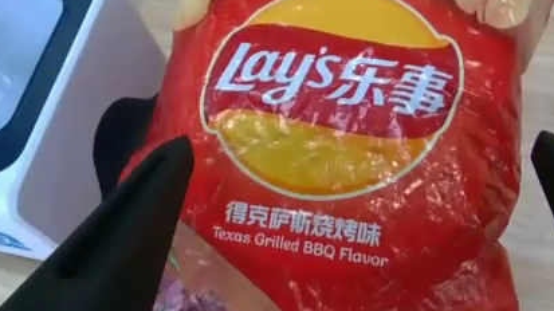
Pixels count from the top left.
The range from the camera to point (x=258, y=243) is 12.4 cm.
Point (x=393, y=288) and point (x=191, y=43) differ in depth, and the closer of them is point (x=393, y=288).
The distance from point (x=393, y=288) to point (x=103, y=16) is 14.4 cm.
